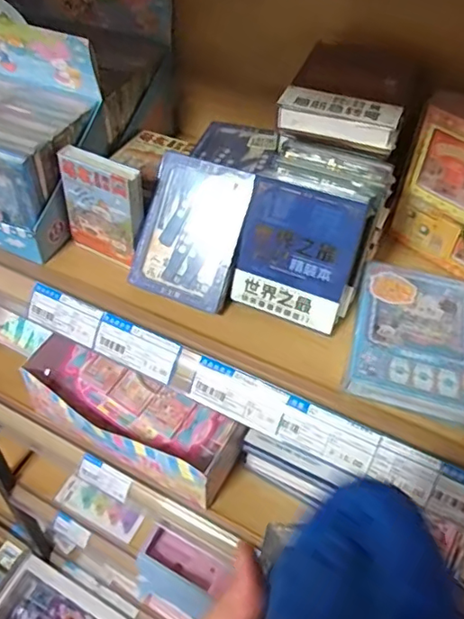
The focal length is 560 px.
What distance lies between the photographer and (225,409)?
47.1 cm

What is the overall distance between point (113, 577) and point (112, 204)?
3.813ft

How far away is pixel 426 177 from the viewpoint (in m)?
0.523

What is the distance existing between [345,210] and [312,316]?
0.319 ft

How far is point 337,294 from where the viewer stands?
1.541 ft

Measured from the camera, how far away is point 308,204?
1.473 feet

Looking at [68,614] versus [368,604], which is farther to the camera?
[68,614]

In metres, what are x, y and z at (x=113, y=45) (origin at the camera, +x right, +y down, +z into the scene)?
(-0.143, -0.321, 0.652)

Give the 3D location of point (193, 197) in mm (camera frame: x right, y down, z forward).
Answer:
(-35, -101, 496)

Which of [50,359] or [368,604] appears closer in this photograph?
[368,604]

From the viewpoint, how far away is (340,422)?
0.447 m

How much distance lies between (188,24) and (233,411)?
1.364 feet

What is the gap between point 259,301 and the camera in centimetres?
50.2

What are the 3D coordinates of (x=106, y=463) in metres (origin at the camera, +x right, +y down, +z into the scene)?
(-0.172, 0.208, 0.772)

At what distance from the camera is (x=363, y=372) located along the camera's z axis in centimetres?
42.8

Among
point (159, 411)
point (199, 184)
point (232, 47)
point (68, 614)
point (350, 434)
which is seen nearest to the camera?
point (350, 434)

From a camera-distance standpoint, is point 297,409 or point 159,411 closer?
point 297,409

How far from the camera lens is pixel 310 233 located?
0.459 meters

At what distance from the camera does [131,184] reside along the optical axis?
46.9cm

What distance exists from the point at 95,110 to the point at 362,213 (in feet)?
0.923

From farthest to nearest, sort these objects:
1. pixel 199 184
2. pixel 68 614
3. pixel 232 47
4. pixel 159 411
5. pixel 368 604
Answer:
1. pixel 68 614
2. pixel 159 411
3. pixel 232 47
4. pixel 199 184
5. pixel 368 604

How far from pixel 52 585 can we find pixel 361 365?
1.284 meters

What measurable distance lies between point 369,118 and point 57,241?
0.312m
